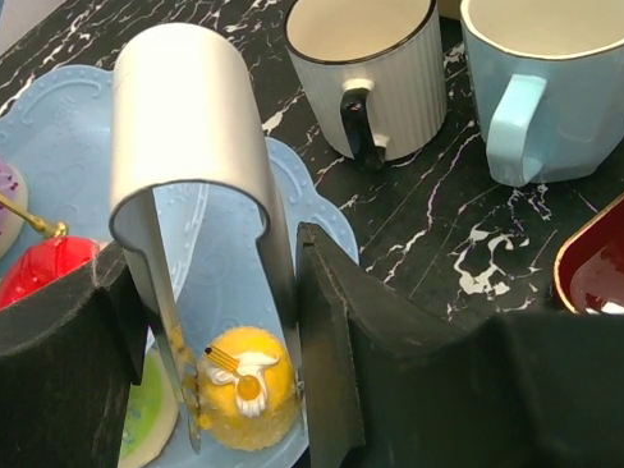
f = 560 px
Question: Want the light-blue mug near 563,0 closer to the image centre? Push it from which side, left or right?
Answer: Right.

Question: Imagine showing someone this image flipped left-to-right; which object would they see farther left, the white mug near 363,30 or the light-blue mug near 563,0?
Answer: The light-blue mug.

